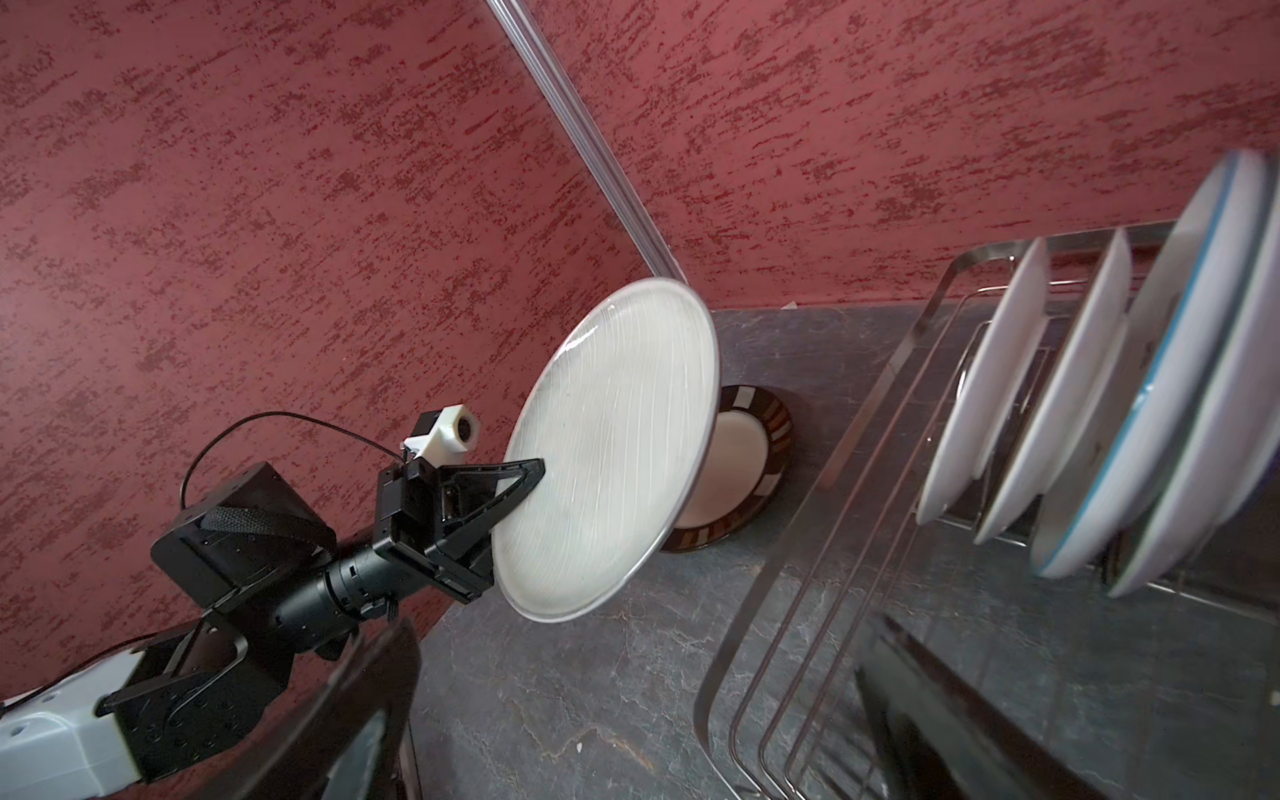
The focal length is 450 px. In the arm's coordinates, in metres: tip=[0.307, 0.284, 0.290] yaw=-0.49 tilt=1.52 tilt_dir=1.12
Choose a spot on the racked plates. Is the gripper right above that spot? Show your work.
Racked plates: at (1081, 416)
Spot straight below the gripper: below the picture
Gap right in the picture ≈ 0.164 m
Gap up in the picture ≈ 0.127 m
Picture right, in the arm's axes = (cos(yaw), sin(yaw)) = (cos(-0.49), sin(-0.49)) = (0.882, -0.471)
Picture up, in the arm's axes = (-sin(yaw), cos(yaw)) = (0.471, 0.882)
Move = gap right × picture right + gap up × picture up = 0.164 × (0.882, -0.471) + 0.127 × (0.471, 0.882) = (0.204, 0.035) m
Target = tip + move = (0.307, 0.284) + (0.204, 0.035) = (0.511, 0.319) m
Distance to move = √(0.204² + 0.035²) = 0.207 m
Lined up (within 0.02 m)? 0.207 ≥ 0.02, so no
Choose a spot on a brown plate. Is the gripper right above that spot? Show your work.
Brown plate: at (745, 470)
Spot straight below the gripper: below the picture
Gap right in the picture ≈ -0.022 m
Gap up in the picture ≈ 0.324 m
Picture right, in the arm's axes = (cos(yaw), sin(yaw)) = (cos(-0.49), sin(-0.49)) = (0.882, -0.471)
Picture up, in the arm's axes = (-sin(yaw), cos(yaw)) = (0.471, 0.882)
Move = gap right × picture right + gap up × picture up = -0.022 × (0.882, -0.471) + 0.324 × (0.471, 0.882) = (0.133, 0.296) m
Target = tip + move = (0.307, 0.284) + (0.133, 0.296) = (0.440, 0.580) m
Distance to move = √(0.133² + 0.296²) = 0.325 m
Lined up (within 0.02 m)? 0.325 ≥ 0.02, so no
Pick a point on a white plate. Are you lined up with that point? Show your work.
White plate: at (609, 450)
Spot straight below the gripper: below the picture
Gap right in the picture ≈ -0.057 m
Gap up in the picture ≈ 0.168 m
Picture right, in the arm's axes = (cos(yaw), sin(yaw)) = (cos(-0.49), sin(-0.49)) = (0.882, -0.471)
Picture up, in the arm's axes = (-sin(yaw), cos(yaw)) = (0.471, 0.882)
Move = gap right × picture right + gap up × picture up = -0.057 × (0.882, -0.471) + 0.168 × (0.471, 0.882) = (0.029, 0.175) m
Target = tip + move = (0.307, 0.284) + (0.029, 0.175) = (0.336, 0.459) m
Distance to move = √(0.029² + 0.175²) = 0.177 m
Lined up (within 0.02 m)? 0.177 ≥ 0.02, so no
